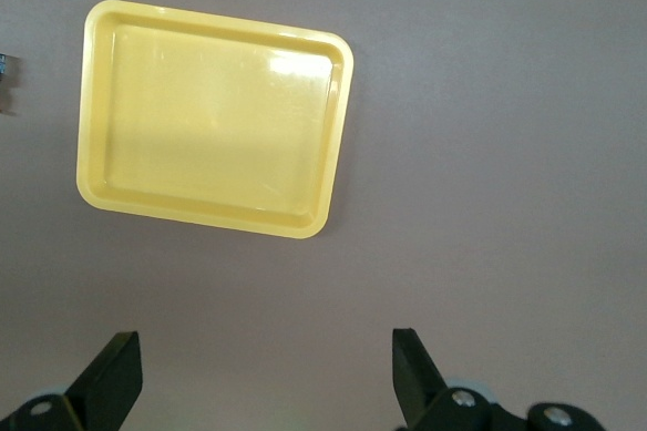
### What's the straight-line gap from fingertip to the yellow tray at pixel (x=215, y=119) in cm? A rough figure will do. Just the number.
44

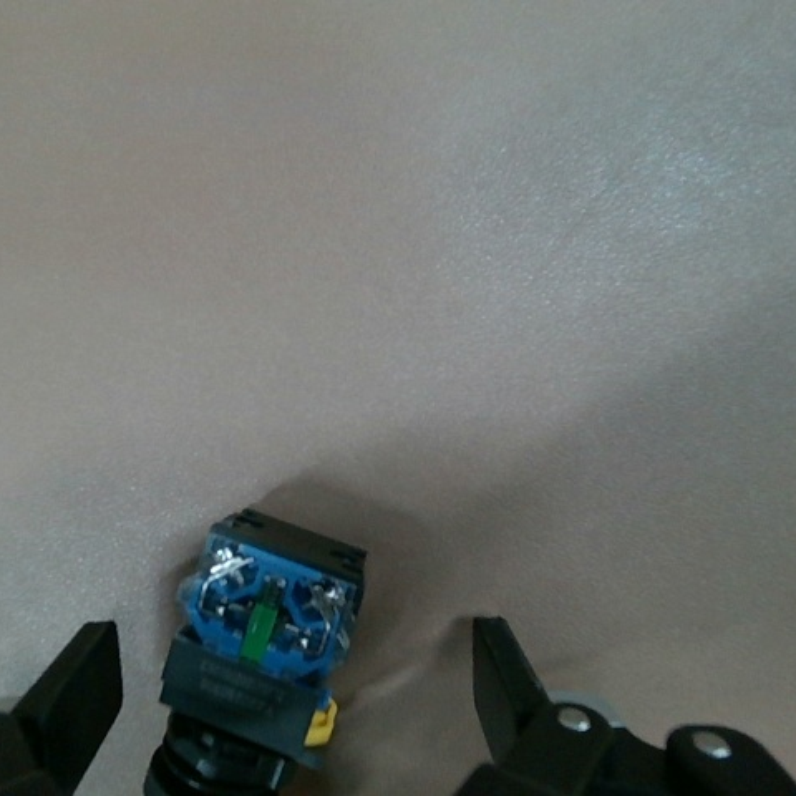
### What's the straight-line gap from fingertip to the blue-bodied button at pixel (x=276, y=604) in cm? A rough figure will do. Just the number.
4

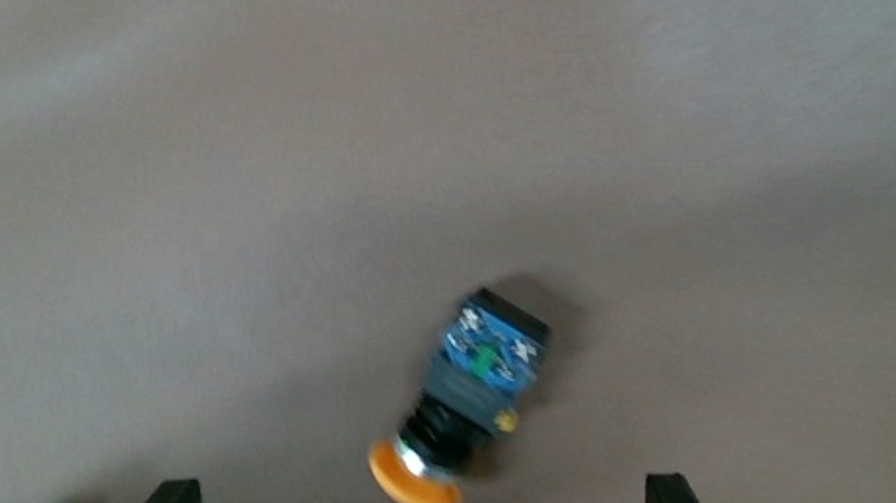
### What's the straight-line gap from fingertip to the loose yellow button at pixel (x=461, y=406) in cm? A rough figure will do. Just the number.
11

